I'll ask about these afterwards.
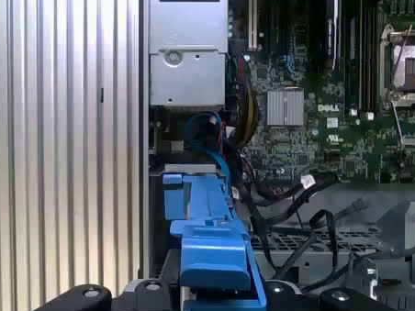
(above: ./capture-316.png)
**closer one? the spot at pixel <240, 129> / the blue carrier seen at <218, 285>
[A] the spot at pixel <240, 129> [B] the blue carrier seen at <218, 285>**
B

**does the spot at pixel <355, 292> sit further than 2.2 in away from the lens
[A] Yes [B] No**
A

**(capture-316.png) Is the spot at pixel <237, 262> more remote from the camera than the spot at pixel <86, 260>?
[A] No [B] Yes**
A

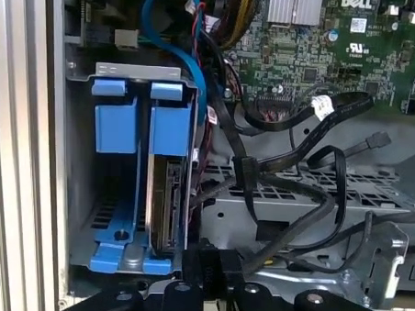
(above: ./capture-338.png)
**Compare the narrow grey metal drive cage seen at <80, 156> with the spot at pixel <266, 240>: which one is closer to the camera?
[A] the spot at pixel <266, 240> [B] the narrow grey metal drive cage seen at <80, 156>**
B

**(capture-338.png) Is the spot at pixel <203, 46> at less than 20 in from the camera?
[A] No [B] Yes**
B

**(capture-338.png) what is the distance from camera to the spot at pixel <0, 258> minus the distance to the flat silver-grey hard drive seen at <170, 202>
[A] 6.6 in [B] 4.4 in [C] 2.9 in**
A

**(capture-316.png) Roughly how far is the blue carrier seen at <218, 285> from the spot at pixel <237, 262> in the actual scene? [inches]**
0.4 in

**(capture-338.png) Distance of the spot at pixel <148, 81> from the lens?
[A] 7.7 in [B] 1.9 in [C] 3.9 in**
A

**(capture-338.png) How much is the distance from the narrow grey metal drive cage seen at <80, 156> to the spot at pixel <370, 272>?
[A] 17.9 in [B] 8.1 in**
B

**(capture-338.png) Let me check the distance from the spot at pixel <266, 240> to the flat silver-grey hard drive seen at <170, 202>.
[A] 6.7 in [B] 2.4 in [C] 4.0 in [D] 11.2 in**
C

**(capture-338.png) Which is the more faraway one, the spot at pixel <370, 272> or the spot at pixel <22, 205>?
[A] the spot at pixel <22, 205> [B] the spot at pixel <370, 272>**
A

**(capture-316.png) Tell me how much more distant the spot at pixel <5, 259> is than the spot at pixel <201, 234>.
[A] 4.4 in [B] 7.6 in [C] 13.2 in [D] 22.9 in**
C

